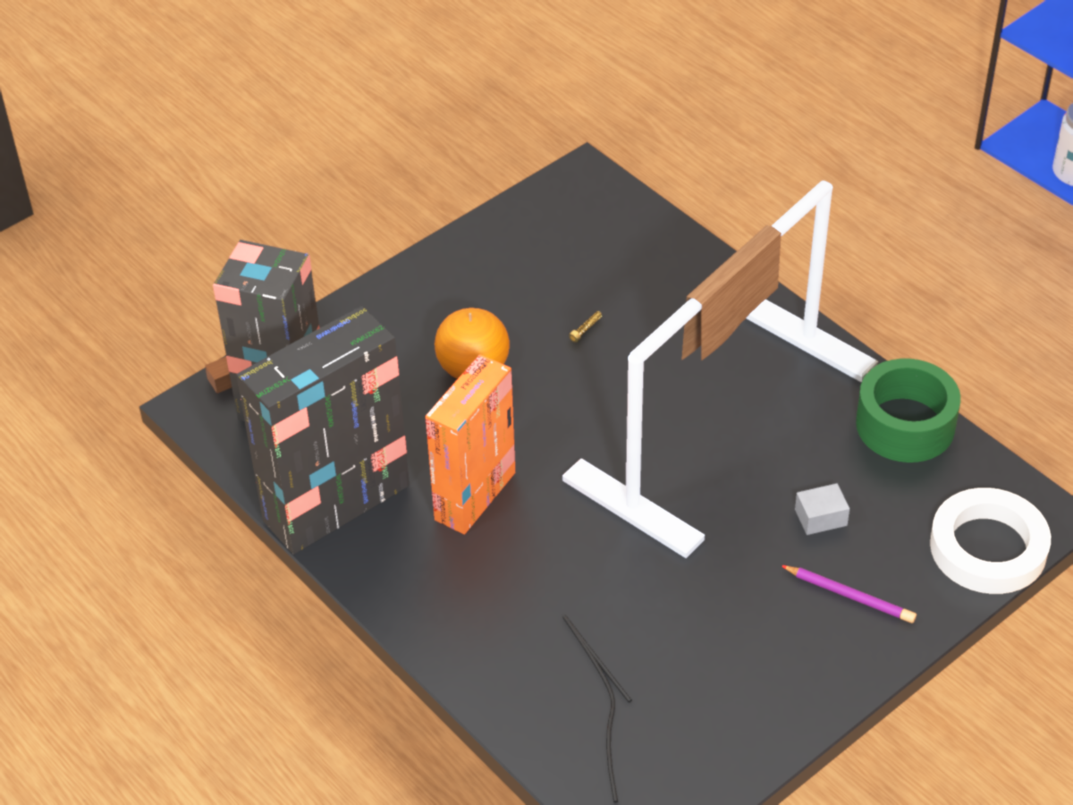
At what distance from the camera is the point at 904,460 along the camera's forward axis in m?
2.17

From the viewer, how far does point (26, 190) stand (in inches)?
132.64

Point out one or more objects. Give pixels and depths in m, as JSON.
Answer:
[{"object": "box", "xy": [325, 427], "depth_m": 2.019}]

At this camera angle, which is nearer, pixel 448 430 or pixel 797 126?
pixel 448 430

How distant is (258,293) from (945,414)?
2.331 ft

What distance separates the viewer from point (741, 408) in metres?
2.23

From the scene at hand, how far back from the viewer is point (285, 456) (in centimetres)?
200.6

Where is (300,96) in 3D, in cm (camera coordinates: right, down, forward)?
(-40.5, -52.7, 360.5)

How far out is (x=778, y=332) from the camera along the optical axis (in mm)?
2296

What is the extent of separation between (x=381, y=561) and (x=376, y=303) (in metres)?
0.37

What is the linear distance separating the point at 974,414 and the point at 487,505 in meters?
1.17

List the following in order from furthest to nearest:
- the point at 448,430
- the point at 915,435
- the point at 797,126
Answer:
the point at 797,126 > the point at 915,435 > the point at 448,430

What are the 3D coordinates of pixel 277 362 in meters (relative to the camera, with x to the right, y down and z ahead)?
(-0.245, -0.038, 1.983)

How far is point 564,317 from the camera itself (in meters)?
2.33

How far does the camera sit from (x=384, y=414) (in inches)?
81.37

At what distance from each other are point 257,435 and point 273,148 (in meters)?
1.58

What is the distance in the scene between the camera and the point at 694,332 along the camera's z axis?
2070 mm

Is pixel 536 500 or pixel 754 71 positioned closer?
pixel 536 500
